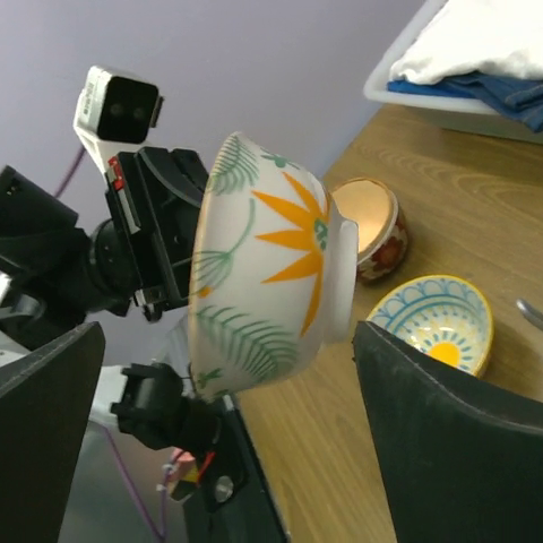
- Which way should the wrist camera pan, right or left, to push the teal bowl at (439, 313) out of the image soonest?
- Left
- To centre the tan bowl at (367, 203), which direction would be productive to pan, right or left?
- Right
